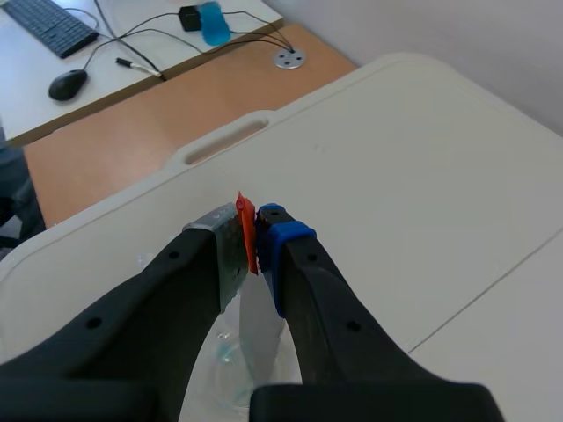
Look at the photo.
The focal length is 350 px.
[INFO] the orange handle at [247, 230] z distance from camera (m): 0.12
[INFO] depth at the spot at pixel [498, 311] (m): 0.26
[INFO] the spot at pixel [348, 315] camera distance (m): 0.07
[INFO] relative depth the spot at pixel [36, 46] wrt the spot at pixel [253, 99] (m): 0.16
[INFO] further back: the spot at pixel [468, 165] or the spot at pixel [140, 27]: spot at pixel [140, 27]
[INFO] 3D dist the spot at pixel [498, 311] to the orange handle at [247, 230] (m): 0.24
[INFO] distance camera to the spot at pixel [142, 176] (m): 0.64
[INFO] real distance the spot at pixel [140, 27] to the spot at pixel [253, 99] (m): 0.43
